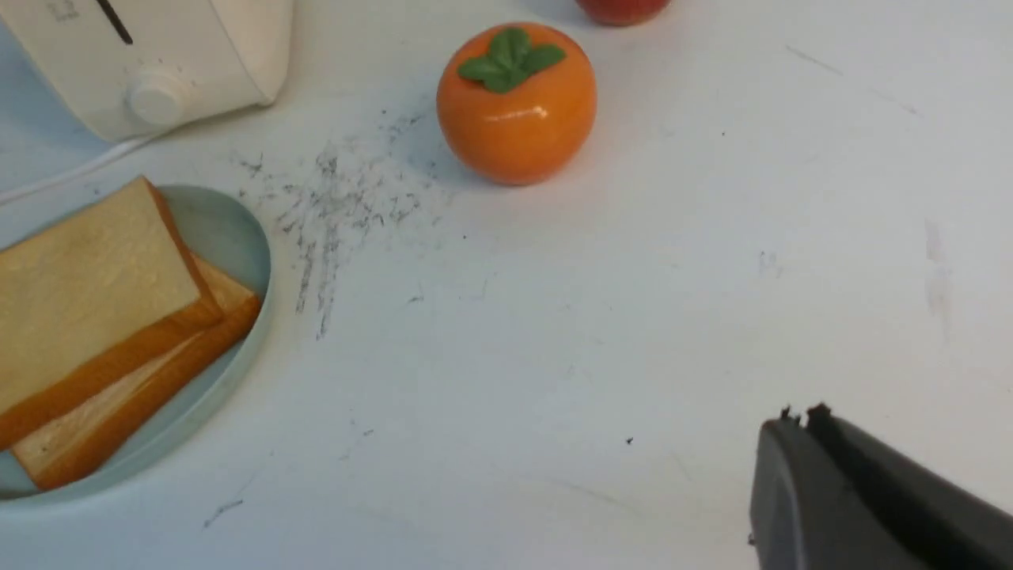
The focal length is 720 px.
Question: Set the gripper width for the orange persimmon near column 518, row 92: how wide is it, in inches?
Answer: 3.1in

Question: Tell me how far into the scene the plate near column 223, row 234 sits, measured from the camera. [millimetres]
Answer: 390mm

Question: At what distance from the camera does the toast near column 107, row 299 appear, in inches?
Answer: 12.9in

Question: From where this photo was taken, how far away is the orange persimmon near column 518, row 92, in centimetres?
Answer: 33.6cm

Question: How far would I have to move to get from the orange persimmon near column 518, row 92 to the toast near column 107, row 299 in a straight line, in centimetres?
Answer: 21.1cm

